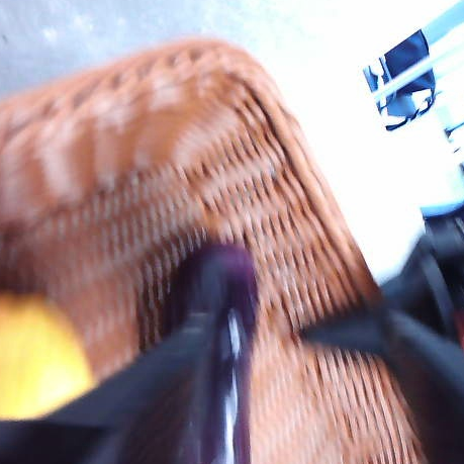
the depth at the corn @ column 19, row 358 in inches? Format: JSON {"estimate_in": 7.0}
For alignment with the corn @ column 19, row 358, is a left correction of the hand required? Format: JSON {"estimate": true}
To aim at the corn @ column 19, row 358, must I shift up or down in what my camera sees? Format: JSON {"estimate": "down"}
